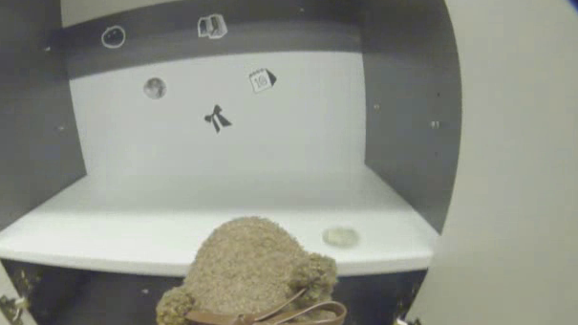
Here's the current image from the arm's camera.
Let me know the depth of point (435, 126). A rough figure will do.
286 mm

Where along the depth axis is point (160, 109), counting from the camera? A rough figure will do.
470 mm

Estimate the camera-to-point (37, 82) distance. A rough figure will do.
337 mm

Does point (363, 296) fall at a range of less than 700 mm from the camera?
yes

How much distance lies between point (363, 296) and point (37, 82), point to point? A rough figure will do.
615 mm

